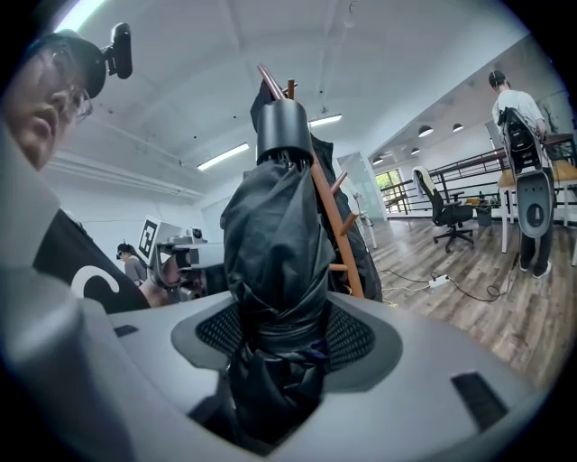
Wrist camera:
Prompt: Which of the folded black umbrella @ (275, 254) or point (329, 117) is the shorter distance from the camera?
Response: the folded black umbrella @ (275, 254)

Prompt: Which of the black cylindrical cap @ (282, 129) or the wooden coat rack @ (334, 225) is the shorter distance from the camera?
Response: the black cylindrical cap

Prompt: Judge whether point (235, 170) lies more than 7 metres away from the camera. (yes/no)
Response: no

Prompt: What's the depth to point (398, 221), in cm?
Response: 345.2 centimetres

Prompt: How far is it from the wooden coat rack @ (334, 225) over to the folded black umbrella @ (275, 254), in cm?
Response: 31.7 centimetres

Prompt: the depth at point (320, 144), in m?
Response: 0.421 metres

